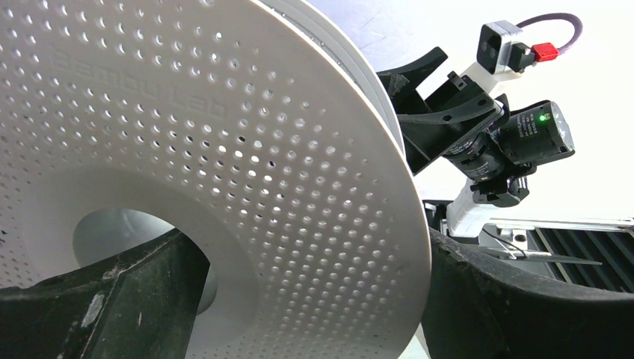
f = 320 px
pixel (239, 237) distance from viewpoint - 10.6 cm
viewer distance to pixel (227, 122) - 9.0 cm
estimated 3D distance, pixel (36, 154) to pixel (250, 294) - 8.4 cm
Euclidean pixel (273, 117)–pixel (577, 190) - 107.2 cm
